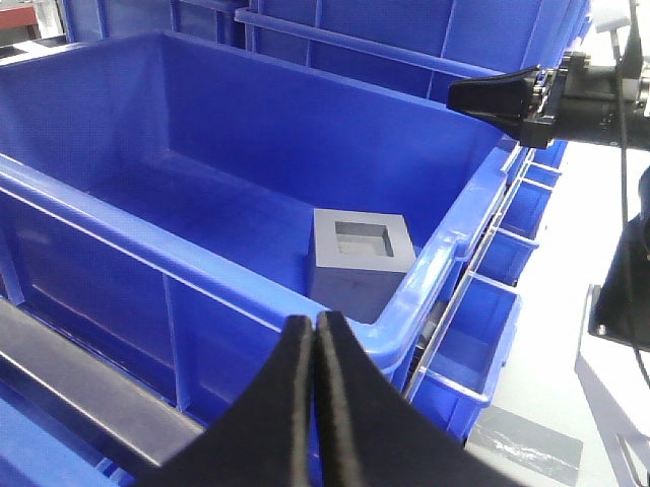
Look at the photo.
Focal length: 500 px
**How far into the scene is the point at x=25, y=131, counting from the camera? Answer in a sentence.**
In this image, the depth of the point at x=25, y=131 is roughly 53.3 centimetres.

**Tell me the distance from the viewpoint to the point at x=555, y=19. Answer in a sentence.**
The photo places the point at x=555, y=19 at a depth of 56.8 centimetres.

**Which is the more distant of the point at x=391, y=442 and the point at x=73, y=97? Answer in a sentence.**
Of the point at x=391, y=442 and the point at x=73, y=97, the more remote from the camera is the point at x=73, y=97.

